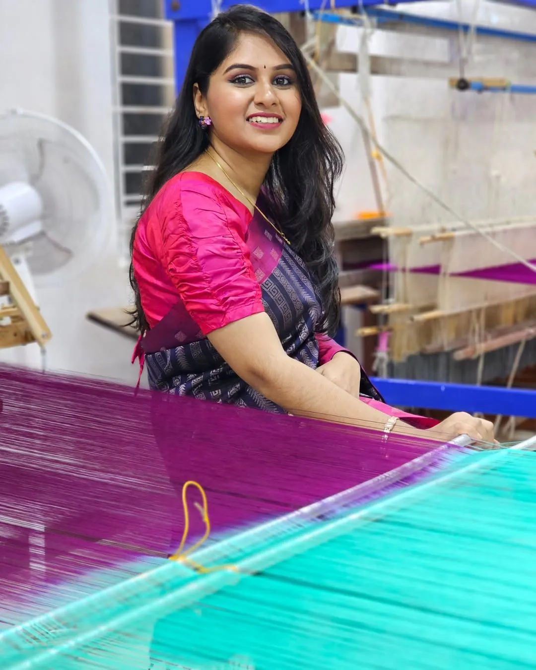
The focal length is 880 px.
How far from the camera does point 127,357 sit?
4.78m

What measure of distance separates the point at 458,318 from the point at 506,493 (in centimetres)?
274

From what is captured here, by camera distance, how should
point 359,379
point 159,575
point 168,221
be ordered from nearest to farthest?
point 159,575 → point 168,221 → point 359,379

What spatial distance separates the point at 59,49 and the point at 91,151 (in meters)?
1.58

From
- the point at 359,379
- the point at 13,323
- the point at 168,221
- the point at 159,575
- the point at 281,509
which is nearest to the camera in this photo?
the point at 159,575

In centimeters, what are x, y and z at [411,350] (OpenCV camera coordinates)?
(58, 6, 355)

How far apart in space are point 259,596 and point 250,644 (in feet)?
0.24

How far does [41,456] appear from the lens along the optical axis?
46.1 inches

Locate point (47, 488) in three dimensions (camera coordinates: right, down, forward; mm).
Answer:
(-269, 187, 1068)

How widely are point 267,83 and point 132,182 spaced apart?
337cm

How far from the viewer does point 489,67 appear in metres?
3.62

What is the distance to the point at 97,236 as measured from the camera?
9.99 ft

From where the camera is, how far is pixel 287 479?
104 cm

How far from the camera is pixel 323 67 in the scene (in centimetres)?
326

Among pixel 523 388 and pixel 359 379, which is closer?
pixel 359 379

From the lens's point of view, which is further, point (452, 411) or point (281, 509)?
point (452, 411)

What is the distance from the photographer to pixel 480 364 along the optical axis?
3.67 meters

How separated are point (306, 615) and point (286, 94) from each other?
924 mm

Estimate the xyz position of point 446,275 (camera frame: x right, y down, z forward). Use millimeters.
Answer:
(718, -241, 3525)

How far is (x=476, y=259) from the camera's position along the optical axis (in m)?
3.60

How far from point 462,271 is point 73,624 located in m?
3.02

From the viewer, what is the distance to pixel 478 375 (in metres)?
3.71
